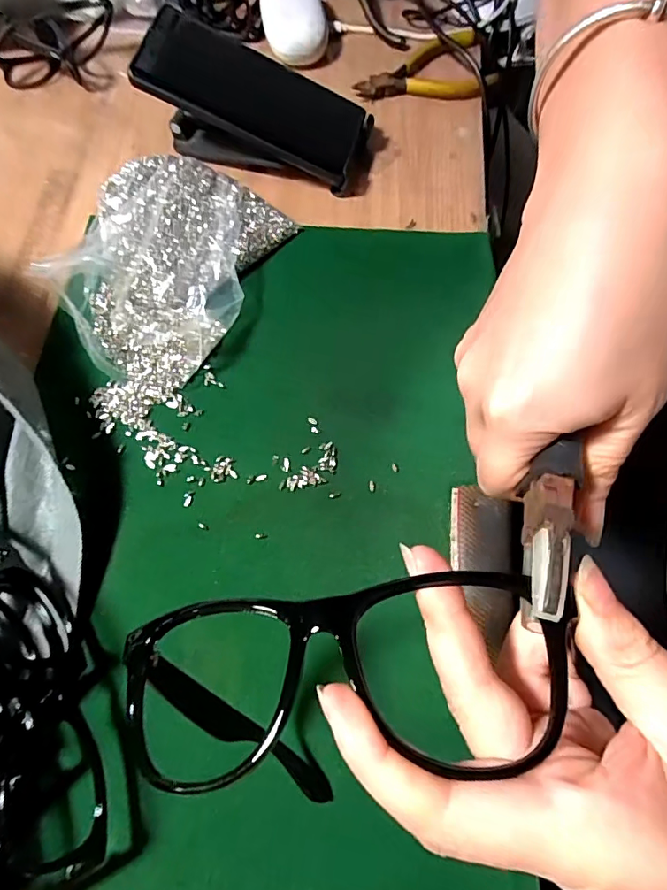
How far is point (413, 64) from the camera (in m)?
0.42
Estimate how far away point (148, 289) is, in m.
0.33
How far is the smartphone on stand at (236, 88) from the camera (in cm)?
37.5
